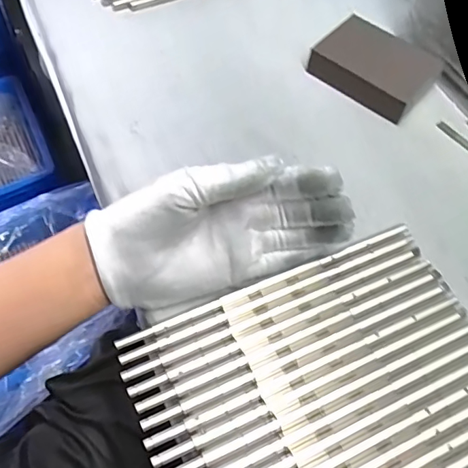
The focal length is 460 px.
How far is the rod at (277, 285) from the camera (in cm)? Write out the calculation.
Edges: (119, 348), (408, 230)
Physical size ≈ 20.6 cm
Size in the image = √((408 - 119)² + (348 - 230)²) = 312 px
Distance = focal length × physical size / size in the image = 460 × 20.6 / 312 = 30.4 cm
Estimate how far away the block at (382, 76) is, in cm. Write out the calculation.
Edges: (322, 38), (423, 96)
Physical size ≈ 10.4 cm
Size in the image = √((423 - 322)² + (96 - 38)²) = 116 px
Distance = focal length × physical size / size in the image = 460 × 10.4 / 116 = 41.2 cm
